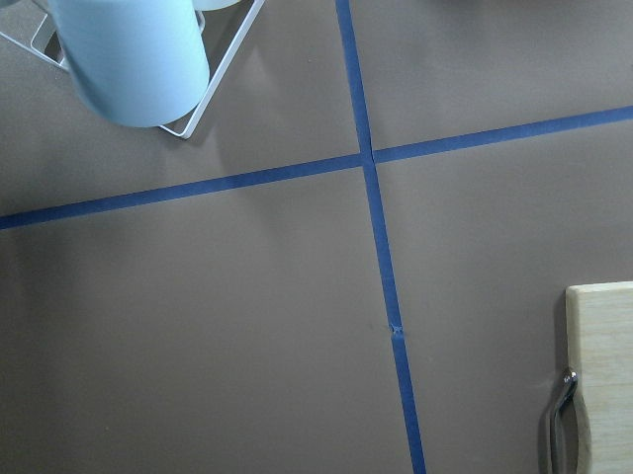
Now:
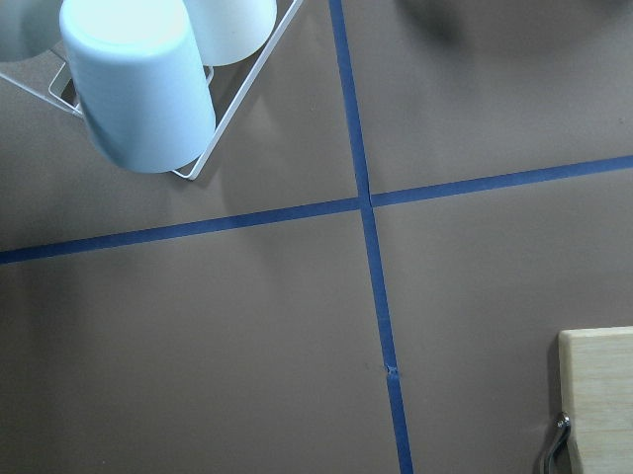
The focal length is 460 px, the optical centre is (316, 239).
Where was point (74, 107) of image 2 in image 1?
[59, 62]
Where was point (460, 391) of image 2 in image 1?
[466, 349]
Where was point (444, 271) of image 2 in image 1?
[449, 228]
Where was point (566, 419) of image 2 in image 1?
[573, 374]
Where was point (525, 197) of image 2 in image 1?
[533, 149]
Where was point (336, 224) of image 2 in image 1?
[338, 182]
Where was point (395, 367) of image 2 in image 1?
[400, 327]
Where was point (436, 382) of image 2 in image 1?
[442, 341]
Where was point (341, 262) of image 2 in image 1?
[344, 221]
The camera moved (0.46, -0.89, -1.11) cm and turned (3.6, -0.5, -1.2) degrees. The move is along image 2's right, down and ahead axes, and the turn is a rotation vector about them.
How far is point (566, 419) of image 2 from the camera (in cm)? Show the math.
In image 1: (573, 374)
Lens distortion: small
Without the rotation = (573, 374) rotated by (-3.6, 0.5, 1.2) degrees = (581, 412)
Shift in x = 581 - 566 = 15 px
Pixels from centre = 581 - 316 = 265 px
Depth = (focal length * move right - pixels from centre * move ahead) / shift = (460 * 0.46 - 265 * (-1.11)) / 15 = (211.6 - (-294.15)) / 15 = 505.75 / 15 = 33.7 cm
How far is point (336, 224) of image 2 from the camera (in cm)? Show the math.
In image 1: (338, 182)
Lens distortion: small
Without the rotation = (338, 182) rotated by (-3.6, 0.5, 1.2) degrees = (343, 212)
Shift in y = 212 - 224 = -12 px
Pixels from centre = 212 - 239 = -27 px
Depth = (focal length * move down - pixels from centre * move ahead) / shift = (460 * (-0.89) - (-27) * (-1.11)) / (-12) = (-409.4 - 29.97) / (-12) = -439.37 / (-12) = 36.6 cm
